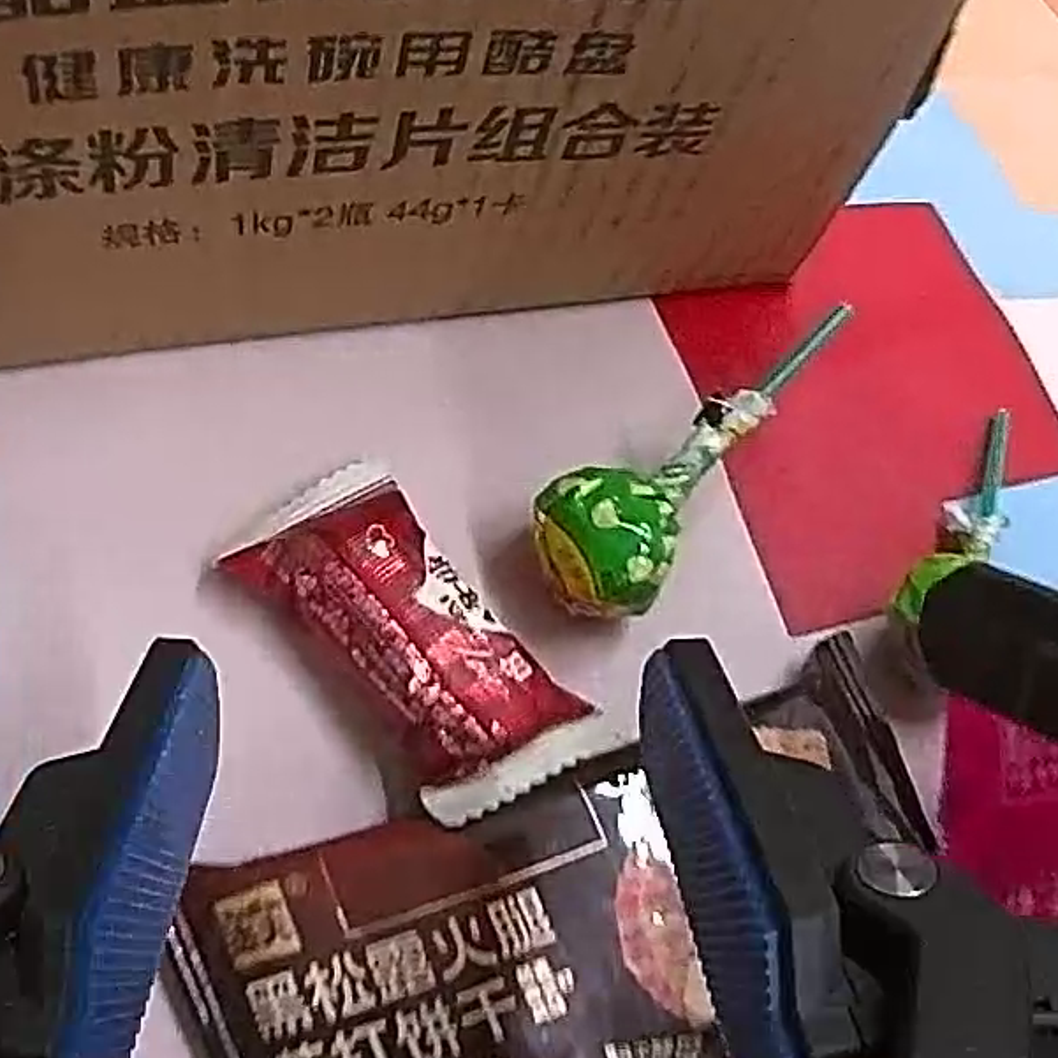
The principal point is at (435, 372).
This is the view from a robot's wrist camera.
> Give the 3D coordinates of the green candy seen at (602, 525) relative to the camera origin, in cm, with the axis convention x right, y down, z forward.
[2.7, 2.1, 16.8]
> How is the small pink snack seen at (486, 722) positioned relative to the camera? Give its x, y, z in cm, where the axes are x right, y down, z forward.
[0.8, 4.8, 15.2]
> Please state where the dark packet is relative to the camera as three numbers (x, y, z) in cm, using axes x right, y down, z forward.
[-0.1, 8.2, 12.7]
